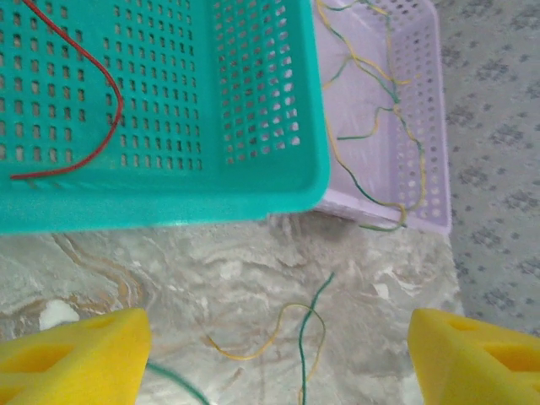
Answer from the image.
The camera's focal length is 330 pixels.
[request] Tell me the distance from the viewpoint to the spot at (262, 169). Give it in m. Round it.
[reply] 0.26 m
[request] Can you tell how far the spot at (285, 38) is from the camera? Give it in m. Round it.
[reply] 0.26 m
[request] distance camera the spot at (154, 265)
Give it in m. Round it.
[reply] 0.26 m
